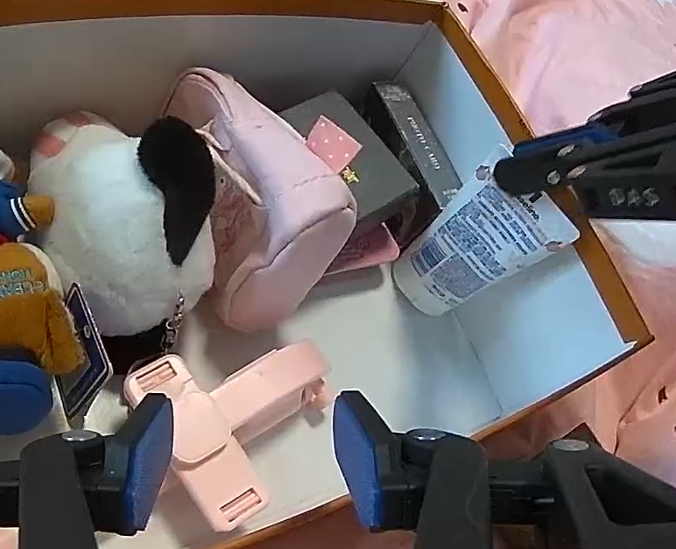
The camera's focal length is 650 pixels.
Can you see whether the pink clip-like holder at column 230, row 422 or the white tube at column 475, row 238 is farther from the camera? the white tube
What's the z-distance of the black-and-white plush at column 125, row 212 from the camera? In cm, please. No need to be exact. 24 centimeters
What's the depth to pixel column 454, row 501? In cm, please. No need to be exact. 8 centimeters
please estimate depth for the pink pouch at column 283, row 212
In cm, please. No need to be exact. 26 centimeters
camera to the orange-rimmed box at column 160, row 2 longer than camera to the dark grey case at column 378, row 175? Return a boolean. false
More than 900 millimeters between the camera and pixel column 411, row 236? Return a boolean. false
